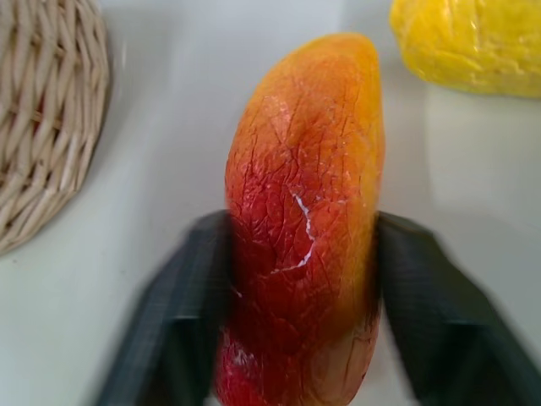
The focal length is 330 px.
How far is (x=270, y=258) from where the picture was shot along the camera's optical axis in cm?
7.7

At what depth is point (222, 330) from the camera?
7.6 cm

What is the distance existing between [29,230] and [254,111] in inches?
5.41

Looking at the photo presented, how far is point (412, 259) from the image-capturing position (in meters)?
0.068

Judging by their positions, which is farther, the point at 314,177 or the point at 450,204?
the point at 450,204

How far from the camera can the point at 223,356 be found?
8.1 centimetres

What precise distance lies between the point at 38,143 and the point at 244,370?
131mm

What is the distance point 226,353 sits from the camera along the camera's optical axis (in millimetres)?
81

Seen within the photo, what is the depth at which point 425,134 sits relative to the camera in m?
0.112

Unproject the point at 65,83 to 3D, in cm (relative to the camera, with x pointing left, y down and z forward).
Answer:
(9.0, -5.4, 14.9)

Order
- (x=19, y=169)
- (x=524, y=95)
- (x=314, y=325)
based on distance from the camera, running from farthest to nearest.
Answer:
(x=19, y=169), (x=524, y=95), (x=314, y=325)

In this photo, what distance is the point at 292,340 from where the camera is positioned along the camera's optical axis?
0.244ft

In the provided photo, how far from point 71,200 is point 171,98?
72mm

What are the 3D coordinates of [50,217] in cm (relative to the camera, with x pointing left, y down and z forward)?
(10.6, 0.7, 16.3)

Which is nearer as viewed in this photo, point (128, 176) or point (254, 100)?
point (254, 100)

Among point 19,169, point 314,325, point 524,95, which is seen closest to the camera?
point 314,325

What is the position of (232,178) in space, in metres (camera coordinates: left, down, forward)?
(0.009, -0.006, 0.087)

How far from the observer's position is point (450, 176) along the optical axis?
10.7 cm

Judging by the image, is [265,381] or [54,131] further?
[54,131]

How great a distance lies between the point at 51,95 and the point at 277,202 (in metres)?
0.125

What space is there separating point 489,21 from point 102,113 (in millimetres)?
169

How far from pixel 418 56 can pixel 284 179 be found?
6.3 cm

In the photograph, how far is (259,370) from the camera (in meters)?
0.077
